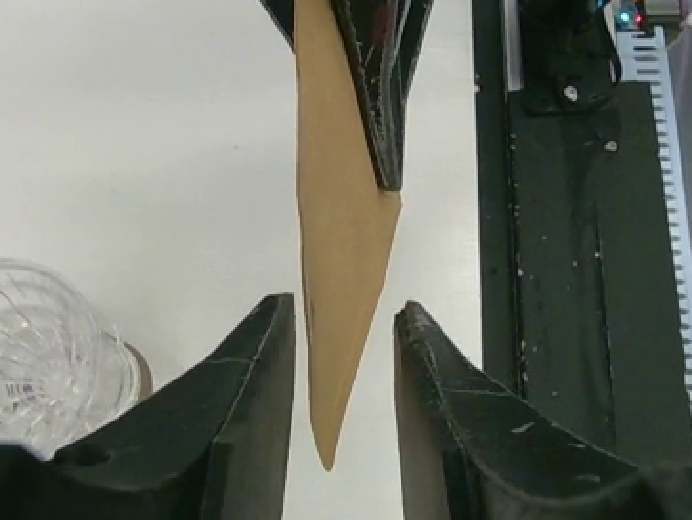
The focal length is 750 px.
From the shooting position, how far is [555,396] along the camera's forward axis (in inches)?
21.28

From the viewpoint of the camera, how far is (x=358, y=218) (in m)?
0.203

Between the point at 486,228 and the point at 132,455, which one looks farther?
the point at 486,228

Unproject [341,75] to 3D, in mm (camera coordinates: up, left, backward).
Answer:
(48, 1, -192)

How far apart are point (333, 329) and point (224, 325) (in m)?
0.399

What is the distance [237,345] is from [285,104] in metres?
0.521

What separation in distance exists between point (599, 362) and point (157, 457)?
514 millimetres

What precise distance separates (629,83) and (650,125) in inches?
1.55

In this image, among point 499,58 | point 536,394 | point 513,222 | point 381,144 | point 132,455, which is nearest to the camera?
point 132,455

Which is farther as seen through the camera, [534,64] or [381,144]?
[534,64]

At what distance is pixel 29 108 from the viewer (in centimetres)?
63.0

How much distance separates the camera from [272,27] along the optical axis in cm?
63.7

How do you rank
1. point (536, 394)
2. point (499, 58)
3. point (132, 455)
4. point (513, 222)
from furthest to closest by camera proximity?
point (499, 58)
point (513, 222)
point (536, 394)
point (132, 455)

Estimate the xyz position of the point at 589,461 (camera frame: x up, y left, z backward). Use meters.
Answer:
(-0.019, -0.024, -0.073)

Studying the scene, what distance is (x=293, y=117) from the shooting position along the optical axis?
615 millimetres

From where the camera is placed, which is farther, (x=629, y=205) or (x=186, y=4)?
(x=186, y=4)

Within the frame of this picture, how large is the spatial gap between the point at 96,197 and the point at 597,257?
39.7 centimetres

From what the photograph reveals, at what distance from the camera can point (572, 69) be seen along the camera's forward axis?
592mm

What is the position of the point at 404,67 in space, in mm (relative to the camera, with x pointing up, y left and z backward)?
(59, -18, -229)

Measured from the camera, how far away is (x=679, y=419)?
1.739 ft

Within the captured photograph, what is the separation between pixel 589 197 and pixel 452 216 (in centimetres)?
10.6

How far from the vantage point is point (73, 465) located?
0.072 metres

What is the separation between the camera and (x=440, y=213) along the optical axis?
58.5 centimetres
